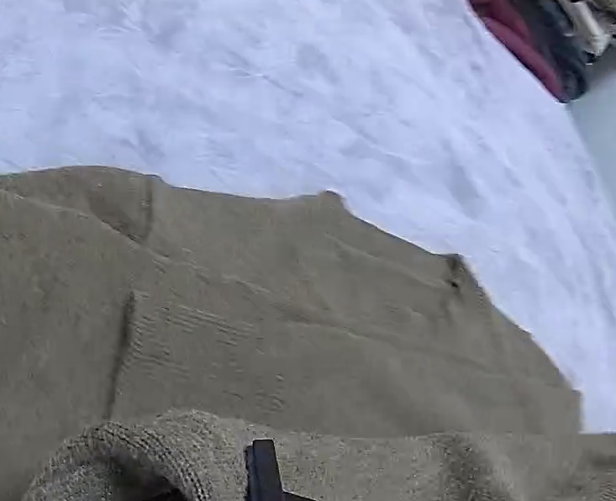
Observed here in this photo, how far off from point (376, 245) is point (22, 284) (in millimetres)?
229

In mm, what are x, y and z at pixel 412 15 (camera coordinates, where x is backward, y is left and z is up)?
(-600, -138, 296)

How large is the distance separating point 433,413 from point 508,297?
17.2 cm

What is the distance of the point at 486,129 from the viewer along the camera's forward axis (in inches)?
22.22

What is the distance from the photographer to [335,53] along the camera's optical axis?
1.419 feet

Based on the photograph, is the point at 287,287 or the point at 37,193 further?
the point at 287,287

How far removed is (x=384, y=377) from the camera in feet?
0.969

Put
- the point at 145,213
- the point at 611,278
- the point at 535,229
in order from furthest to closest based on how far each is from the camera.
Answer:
the point at 611,278, the point at 535,229, the point at 145,213

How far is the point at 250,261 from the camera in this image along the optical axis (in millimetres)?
267

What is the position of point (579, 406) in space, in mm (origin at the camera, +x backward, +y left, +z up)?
(-450, -276, -142)

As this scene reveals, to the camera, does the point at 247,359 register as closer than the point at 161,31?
Yes

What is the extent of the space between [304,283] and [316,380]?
5.5 cm

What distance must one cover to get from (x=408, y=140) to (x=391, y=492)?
33.7 cm

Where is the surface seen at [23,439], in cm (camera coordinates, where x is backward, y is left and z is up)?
(-15.8, 10.2, -6.7)

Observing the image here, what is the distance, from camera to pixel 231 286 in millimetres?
253

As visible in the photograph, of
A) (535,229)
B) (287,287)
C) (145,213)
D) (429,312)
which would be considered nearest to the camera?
(145,213)

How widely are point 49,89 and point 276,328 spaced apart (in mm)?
175

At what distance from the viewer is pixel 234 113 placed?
1.053 ft

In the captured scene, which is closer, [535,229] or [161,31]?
[161,31]

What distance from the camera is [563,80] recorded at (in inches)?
35.39

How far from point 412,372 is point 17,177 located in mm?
248

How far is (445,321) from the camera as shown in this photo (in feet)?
1.177

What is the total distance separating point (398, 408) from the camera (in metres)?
0.292
